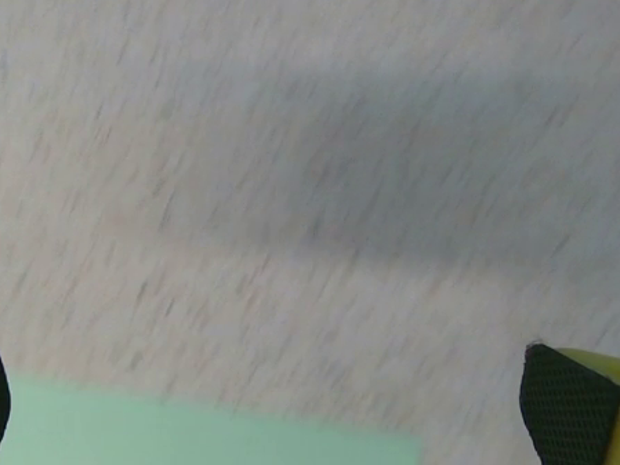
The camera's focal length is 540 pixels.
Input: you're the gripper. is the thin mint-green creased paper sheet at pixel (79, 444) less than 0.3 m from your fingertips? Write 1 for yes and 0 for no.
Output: 1
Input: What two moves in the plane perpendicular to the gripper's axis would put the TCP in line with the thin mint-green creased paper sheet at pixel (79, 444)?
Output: left: 0.080 m; down: 0.138 m
